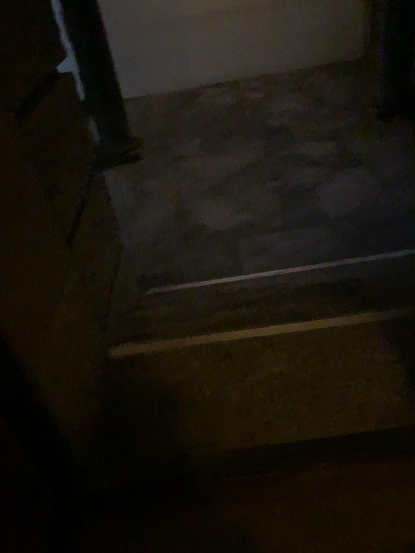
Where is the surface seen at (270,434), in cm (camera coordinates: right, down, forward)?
(22, 55, 155)

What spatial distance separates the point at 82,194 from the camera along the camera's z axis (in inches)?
85.0

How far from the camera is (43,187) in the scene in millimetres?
1609

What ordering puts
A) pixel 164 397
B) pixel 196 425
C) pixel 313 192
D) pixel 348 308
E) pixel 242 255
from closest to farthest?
pixel 196 425
pixel 164 397
pixel 348 308
pixel 242 255
pixel 313 192

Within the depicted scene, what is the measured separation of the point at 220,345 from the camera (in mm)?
1938

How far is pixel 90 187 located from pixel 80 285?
0.70 metres

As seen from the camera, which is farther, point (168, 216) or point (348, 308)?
point (168, 216)

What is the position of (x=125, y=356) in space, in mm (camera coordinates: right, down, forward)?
(-348, 369, 1976)

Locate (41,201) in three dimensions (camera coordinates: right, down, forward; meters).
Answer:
(-0.56, -0.24, 1.56)

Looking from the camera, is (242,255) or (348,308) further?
(242,255)

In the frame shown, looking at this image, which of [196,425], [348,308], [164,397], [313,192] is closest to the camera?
[196,425]

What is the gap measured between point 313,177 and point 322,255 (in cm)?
147

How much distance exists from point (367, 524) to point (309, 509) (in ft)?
0.54

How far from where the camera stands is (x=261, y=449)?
1.50 m

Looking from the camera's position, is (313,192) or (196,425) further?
(313,192)

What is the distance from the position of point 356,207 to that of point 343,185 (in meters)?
0.46

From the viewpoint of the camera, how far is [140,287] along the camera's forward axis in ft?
11.2

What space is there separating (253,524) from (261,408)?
1.30ft

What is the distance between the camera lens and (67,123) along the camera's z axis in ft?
6.81

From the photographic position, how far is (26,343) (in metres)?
1.26

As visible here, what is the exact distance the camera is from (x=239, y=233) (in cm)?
412

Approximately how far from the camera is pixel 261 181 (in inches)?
193

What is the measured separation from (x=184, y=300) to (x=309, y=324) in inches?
42.2
